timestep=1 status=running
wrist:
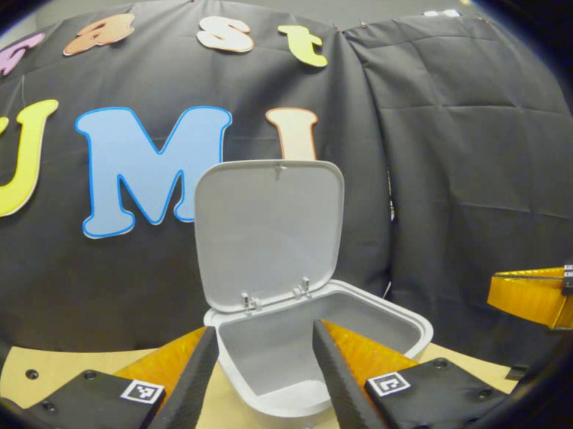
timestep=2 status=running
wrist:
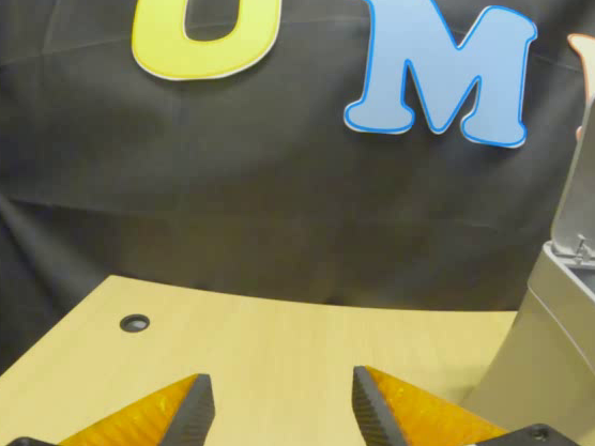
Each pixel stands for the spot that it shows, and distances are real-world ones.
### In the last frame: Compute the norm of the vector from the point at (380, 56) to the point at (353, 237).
459 millimetres

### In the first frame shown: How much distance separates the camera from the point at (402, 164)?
853 millimetres

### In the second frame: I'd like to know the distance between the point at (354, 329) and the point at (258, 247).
320 millimetres

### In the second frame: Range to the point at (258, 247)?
792 millimetres

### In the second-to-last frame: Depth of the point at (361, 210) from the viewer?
944 millimetres

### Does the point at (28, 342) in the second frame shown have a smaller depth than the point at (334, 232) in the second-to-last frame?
Nope

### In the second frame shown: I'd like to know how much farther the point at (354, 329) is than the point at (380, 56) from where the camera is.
150 millimetres

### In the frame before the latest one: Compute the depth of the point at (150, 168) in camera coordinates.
558 millimetres

